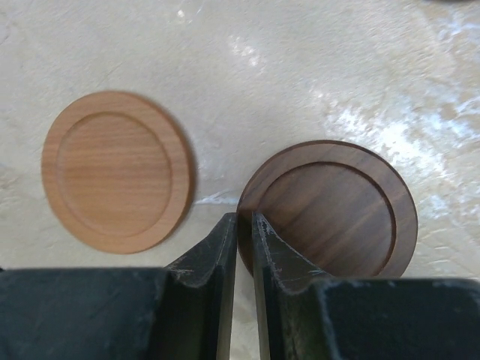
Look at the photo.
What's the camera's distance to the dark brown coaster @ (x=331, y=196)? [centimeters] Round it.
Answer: 14
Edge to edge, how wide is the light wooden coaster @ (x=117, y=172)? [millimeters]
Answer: 88
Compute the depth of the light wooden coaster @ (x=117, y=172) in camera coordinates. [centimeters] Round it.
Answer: 16
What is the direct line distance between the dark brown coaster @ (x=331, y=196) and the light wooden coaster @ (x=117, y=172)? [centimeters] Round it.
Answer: 11
